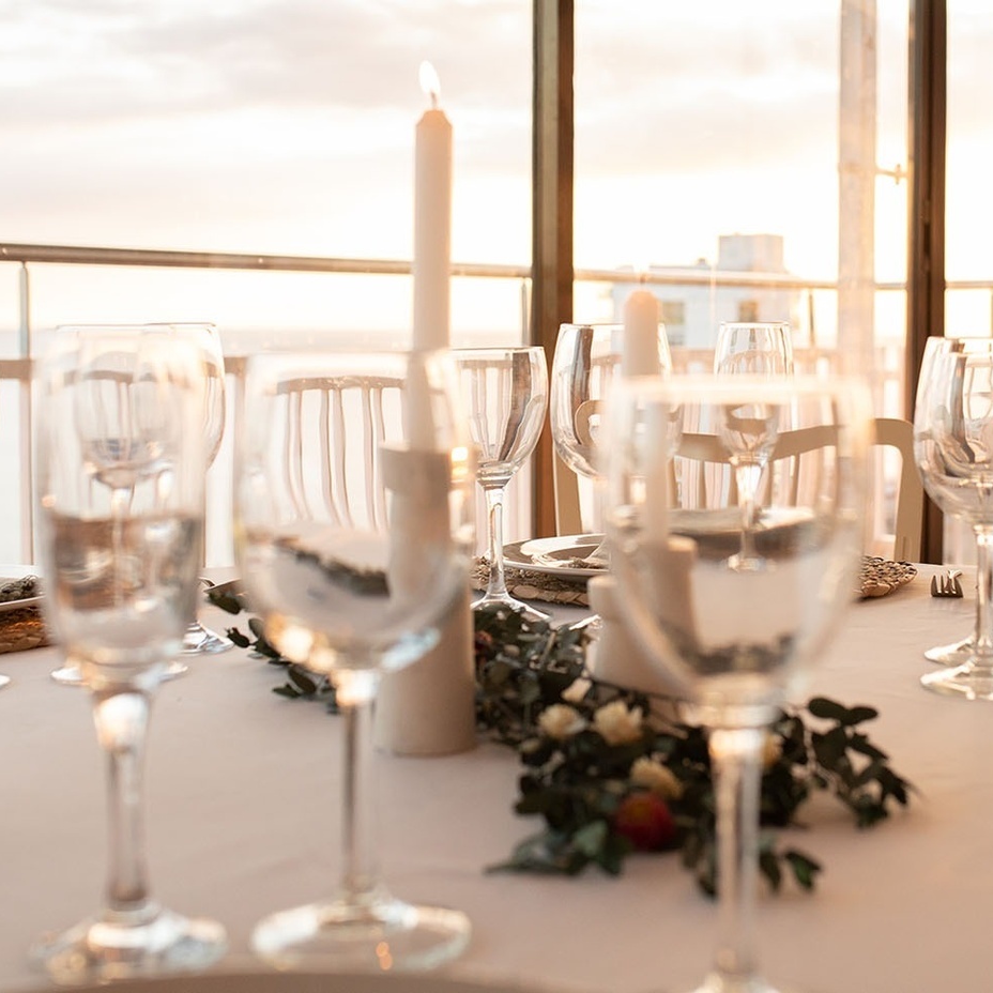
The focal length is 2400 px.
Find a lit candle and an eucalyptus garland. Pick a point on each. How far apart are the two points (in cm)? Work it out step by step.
Lit candle: at (431, 225), depth ~ 111.4 cm
Eucalyptus garland: at (628, 755), depth ~ 101.7 cm
Difference across the image ~ 25.4 cm
Depth difference = 111.4 - 101.7 = 9.7 cm
Total distance = sqrt(difference across the image**2 + depth difference**2) = sqrt(25.4**2 + 9.7**2) = 27.2 cm
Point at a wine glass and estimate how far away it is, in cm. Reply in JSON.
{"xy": [124, 600], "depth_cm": 89.6}
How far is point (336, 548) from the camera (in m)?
0.920
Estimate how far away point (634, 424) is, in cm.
83.0
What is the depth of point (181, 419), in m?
0.919
